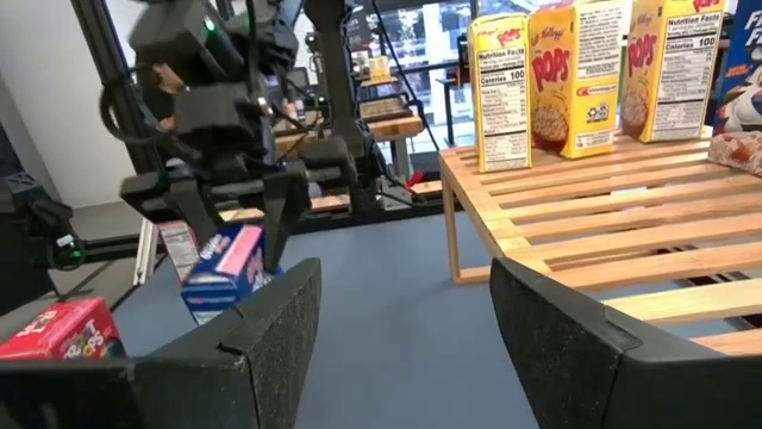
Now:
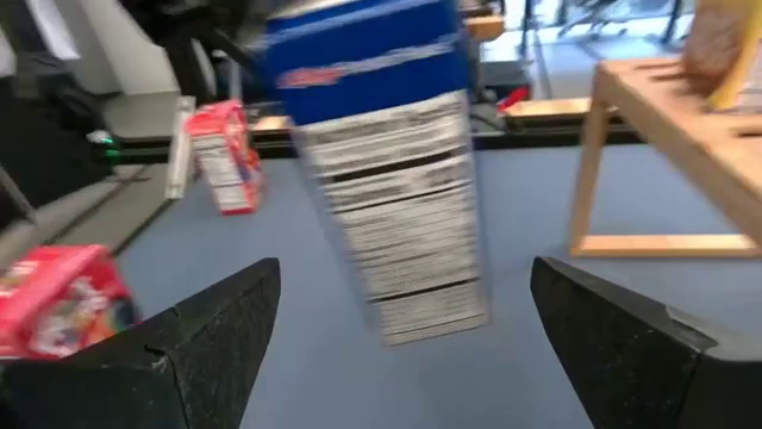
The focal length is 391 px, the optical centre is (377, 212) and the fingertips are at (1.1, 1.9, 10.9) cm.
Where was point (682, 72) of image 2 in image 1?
[475, 154]
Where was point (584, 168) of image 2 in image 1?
[448, 227]
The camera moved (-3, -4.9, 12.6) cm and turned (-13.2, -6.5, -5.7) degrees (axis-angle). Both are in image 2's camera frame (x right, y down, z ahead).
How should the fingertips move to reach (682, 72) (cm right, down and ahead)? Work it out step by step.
Same point in image 1: (475, 154)
Lens distortion: small
With the camera's turn undone = (475, 154) rotated by (13.2, 6.5, 5.7) degrees = (542, 66)
Parallax in x = 542 − 682 = -140 px
Pixels from centre = 542 − 377 = 165 px
Depth = (focal length × move right − pixels from centre × move ahead) / parallax = (391 × (-3) − 165 × 12.6) / (-140) = (-1173 − 2079) / (-140) = -3252 / (-140) = 23.2 cm
Right of the camera ≈ 18.4 cm
Down from the camera ≈ -8.5 cm
From the fingertips = (right, down, depth) − fingertips = (18.4, -8.5, 23.2) − (1.1, 1.9, 10.9) = (17.3, -10.4, 12.3) cm
Would the fingertips close on that exact spot? no
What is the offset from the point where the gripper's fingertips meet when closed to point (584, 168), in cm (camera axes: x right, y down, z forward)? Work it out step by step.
Same point in image 1: (448, 227)
Lens distortion: small
With the camera's turn undone = (448, 227) rotated by (13.2, 6.5, 5.7) degrees = (499, 145)
Parallax in x = 499 − 584 = -85 px
Pixels from centre = 499 − 377 = 122 px
Depth = (focal length × move right − pixels from centre × move ahead) / parallax = (391 × (-3) − 122 × 12.6) / (-85) = (-1173 − 1537.2) / (-85) = -2710.2 / (-85) = 31.9 cm
Right of the camera = (x − centre x) × depth / focal length = (584 − 377) × 31.9 / 391 = 16.9 cm
Down from the camera = (y − centre y) × depth / focal length = (168 − 212) × 31.9 / 391 = -3.6 cm
From the fingertips = (right, down, depth) − fingertips = (16.9, -3.6, 31.9) − (1.1, 1.9, 10.9) = (15.8, -5.5, 21.0) cm
Would the fingertips close on that exact spot? no
